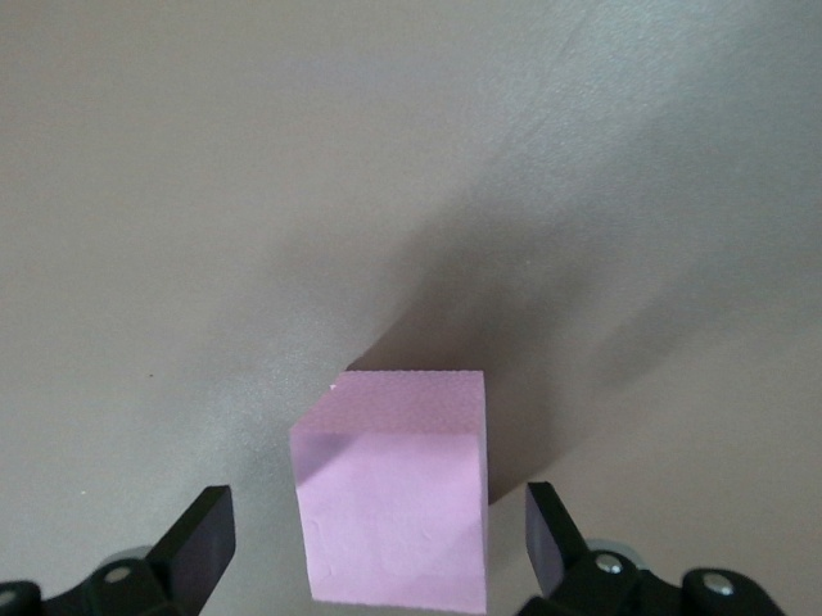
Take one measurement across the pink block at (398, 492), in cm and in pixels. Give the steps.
True size ≈ 6.0 cm
Edge pixels: (297, 492), (486, 492)
Apparent size = 486 - 297 = 189 px
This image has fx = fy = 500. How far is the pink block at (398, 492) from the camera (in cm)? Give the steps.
Distance = focal length · true size / apparent size = 500 · 6.0 / 189 = 15.9 cm
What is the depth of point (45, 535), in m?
0.26
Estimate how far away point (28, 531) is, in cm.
26.3
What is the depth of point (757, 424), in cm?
19.2
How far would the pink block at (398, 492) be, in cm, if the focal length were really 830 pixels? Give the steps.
Distance = focal length · true size / apparent size = 830 · 6.0 / 189 = 26.3 cm
